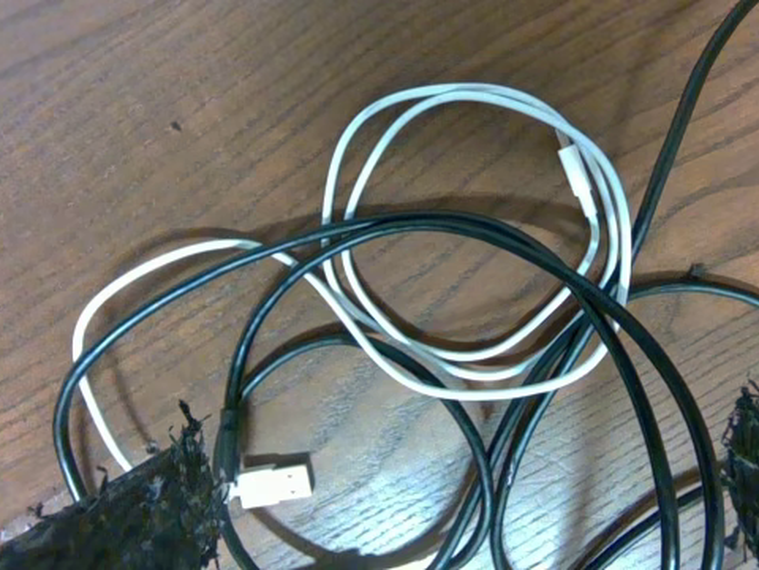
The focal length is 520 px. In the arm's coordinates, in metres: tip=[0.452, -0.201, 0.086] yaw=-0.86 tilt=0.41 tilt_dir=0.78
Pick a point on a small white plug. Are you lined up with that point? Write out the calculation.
Small white plug: pixel (266, 485)
Going straight down, the gripper lands at: (462, 373)
Gap right in the image ≈ -0.073 m
Gap up in the image ≈ -0.044 m
Image right, in the arm's axes = (cos(yaw), sin(yaw)) = (cos(-0.86), sin(-0.86)) = (0.652, -0.758)
Image up, in the arm's axes = (-sin(yaw), cos(yaw)) = (0.758, 0.652)
Move = gap right × image right + gap up × image up = -0.073 × (0.652, -0.758) + (-0.044) × (0.758, 0.652) = (-0.081, 0.027) m
New position = tip + move = (0.452, -0.201) + (-0.081, 0.027) = (0.371, -0.174) m
Length of the move = √((-0.081)² + 0.027²) = 0.085 m
Lined up (within 0.02 m)? 0.085 ≥ 0.02, so no
